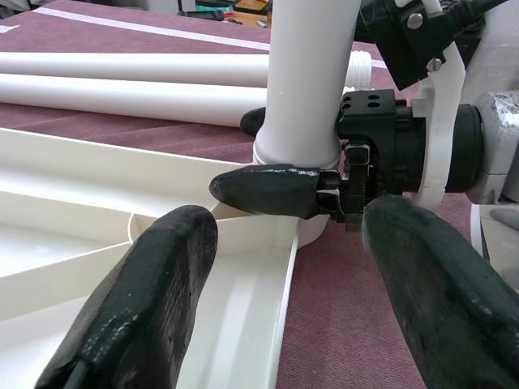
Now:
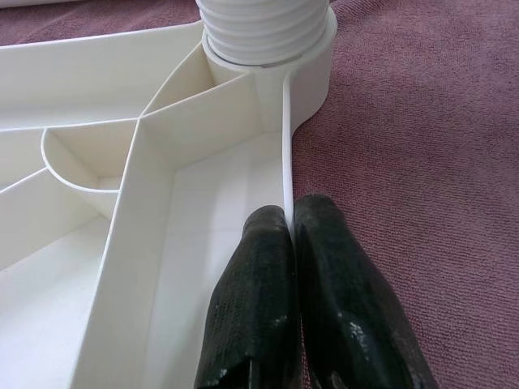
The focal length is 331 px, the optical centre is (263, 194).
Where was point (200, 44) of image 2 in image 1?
hidden
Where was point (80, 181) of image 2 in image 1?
hidden
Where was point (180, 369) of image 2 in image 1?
out of view
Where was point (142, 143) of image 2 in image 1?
hidden
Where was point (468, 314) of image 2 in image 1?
out of view
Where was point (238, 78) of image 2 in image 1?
hidden
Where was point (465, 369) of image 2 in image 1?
out of view
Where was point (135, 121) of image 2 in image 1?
hidden
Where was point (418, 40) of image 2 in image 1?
hidden
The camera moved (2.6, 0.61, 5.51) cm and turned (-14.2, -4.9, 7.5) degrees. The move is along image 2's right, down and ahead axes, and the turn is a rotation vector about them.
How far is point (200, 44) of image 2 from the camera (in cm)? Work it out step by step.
In image 1: hidden, so can't triangulate
Estimated depth ≈ 14.9 cm
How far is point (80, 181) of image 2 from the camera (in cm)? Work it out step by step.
In image 1: hidden, so can't triangulate
Estimated depth ≈ 14.6 cm
